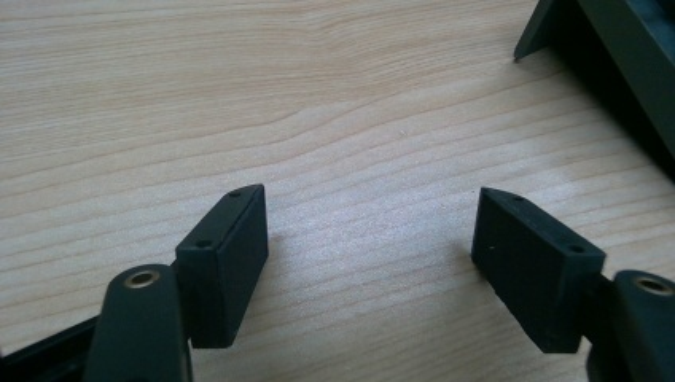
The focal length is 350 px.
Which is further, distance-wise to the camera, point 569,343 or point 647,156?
point 647,156

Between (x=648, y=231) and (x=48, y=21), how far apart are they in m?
0.264

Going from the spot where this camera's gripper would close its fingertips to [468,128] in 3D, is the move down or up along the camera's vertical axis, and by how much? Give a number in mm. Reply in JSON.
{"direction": "up", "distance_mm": 32}

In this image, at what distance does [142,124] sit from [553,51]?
7.06 inches

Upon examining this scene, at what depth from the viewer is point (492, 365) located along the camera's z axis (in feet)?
0.310

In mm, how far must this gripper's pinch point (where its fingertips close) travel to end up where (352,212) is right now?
6

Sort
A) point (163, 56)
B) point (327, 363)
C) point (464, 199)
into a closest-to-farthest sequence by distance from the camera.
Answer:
point (327, 363) < point (464, 199) < point (163, 56)

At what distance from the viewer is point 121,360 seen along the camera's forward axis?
0.048 metres

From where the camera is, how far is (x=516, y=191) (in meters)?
0.121

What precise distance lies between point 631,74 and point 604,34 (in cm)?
1.6

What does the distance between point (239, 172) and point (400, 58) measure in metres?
0.087

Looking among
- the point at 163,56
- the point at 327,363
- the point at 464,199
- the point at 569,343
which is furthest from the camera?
the point at 163,56

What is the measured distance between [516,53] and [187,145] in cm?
14.4

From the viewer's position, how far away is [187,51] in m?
0.154

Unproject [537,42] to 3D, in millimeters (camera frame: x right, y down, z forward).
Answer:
(86, -64, 148)

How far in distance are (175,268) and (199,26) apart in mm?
137

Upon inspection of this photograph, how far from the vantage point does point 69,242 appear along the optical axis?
4.37 inches

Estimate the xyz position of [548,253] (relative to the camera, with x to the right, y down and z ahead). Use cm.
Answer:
(3.9, 1.2, 6.4)

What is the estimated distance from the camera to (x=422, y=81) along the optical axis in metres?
0.147

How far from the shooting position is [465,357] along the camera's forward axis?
0.096m

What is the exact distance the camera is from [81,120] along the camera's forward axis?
13.5 cm

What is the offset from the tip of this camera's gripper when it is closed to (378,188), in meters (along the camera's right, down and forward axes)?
(0.005, -0.008, 0.008)

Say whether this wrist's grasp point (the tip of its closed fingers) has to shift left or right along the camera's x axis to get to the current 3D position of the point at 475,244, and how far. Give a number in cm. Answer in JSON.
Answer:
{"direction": "right", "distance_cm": 3.2}

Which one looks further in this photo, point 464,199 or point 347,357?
point 464,199

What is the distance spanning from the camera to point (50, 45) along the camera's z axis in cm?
15.5

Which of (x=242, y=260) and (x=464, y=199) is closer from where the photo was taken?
(x=242, y=260)

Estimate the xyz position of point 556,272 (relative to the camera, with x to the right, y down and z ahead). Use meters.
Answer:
(0.040, 0.015, 0.062)
